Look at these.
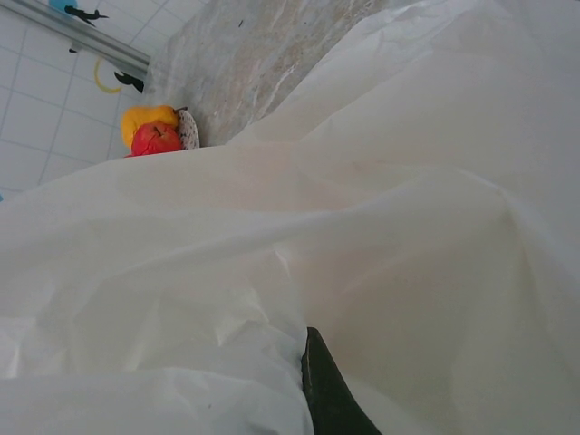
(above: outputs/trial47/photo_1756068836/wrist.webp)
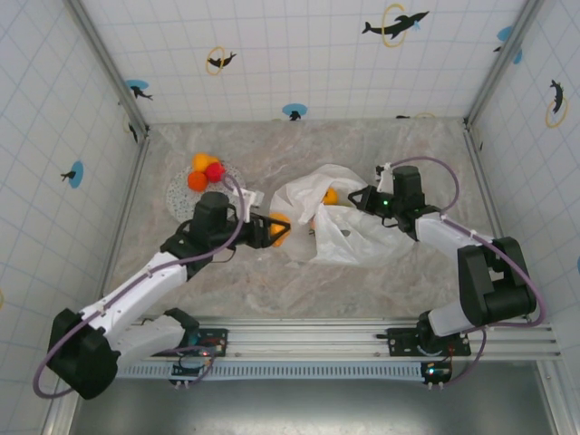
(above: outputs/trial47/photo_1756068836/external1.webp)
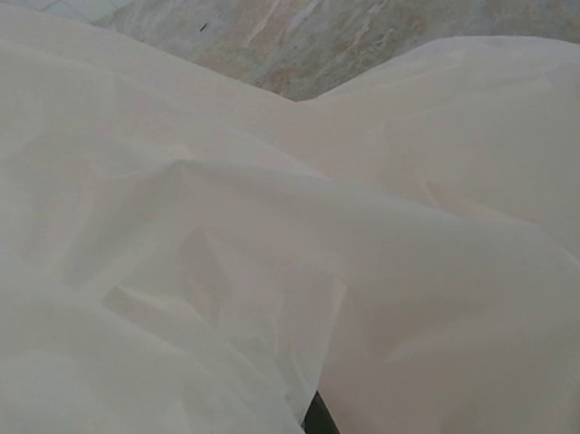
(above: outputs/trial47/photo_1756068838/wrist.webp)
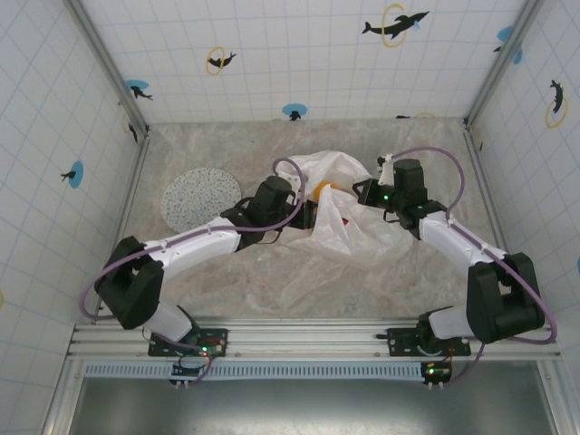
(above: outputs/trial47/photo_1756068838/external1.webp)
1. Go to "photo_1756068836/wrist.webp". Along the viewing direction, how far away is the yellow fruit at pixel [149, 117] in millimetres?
about 475 mm
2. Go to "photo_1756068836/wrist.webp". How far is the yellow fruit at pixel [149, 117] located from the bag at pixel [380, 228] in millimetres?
about 400 mm
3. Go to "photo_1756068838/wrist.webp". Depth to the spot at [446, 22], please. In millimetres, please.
about 306 mm
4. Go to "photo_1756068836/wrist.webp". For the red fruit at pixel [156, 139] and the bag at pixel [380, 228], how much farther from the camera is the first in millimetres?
about 258 mm
